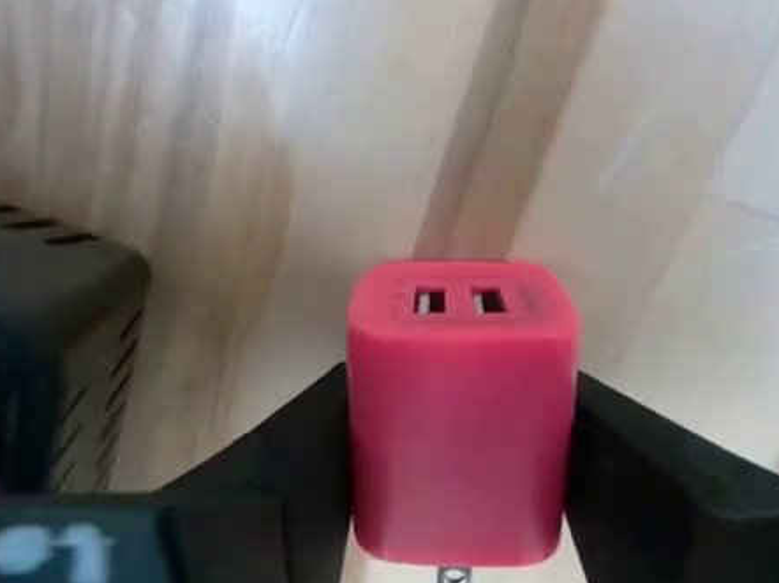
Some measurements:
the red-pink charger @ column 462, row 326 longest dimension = 0.049 meters.
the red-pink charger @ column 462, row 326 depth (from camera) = 0.079 meters.
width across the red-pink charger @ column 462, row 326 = 0.032 meters.
